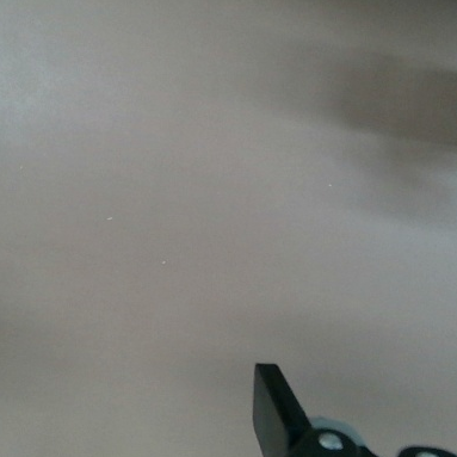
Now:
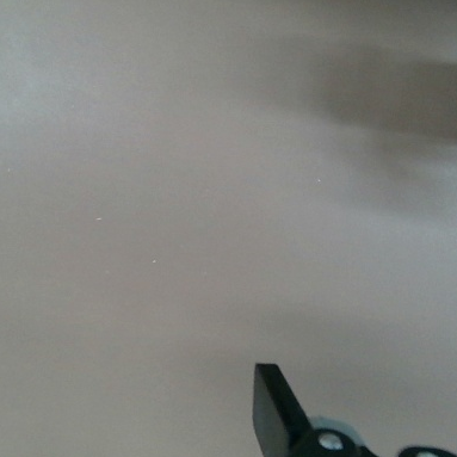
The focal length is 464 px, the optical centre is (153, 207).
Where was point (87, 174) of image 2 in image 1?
[100, 174]
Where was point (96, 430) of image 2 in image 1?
[101, 429]
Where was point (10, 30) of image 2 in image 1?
[26, 28]
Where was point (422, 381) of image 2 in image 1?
[428, 388]
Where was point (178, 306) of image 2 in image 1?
[186, 307]
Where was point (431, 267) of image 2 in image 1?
[439, 275]
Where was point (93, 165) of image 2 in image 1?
[106, 164]
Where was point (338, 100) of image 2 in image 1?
[351, 107]
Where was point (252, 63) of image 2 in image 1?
[267, 67]
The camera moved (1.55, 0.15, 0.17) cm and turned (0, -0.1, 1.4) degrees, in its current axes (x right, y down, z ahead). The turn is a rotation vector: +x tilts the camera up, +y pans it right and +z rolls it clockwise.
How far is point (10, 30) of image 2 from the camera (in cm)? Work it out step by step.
Match in image 1: (26, 28)
Lens distortion: small
Without the rotation = (26, 28) rotated by (0, 0.1, -1.4) degrees = (23, 31)
Disparity in x = 23 - 10 = 13 px
Pixels from centre = 23 - 153 = -130 px
Depth = (focal length · move right - pixels from centre · move ahead) / disparity = (464 · 1.55 - (-130) · 0.17) / 13 = (719.2 - (-22.1)) / 13 = 741.3 / 13 = 57.0 cm
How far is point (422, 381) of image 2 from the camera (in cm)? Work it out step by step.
Match in image 1: (428, 388)
Lens distortion: small
Without the rotation = (428, 388) rotated by (0, 0.1, -1.4) degrees = (433, 381)
Disparity in x = 433 - 422 = 11 px
Pixels from centre = 433 - 153 = 280 px
Depth = (focal length · move right - pixels from centre · move ahead) / disparity = (464 · 1.55 - 280 · 0.17) / 11 = (719.2 - 47.6) / 11 = 671.6 / 11 = 61.1 cm
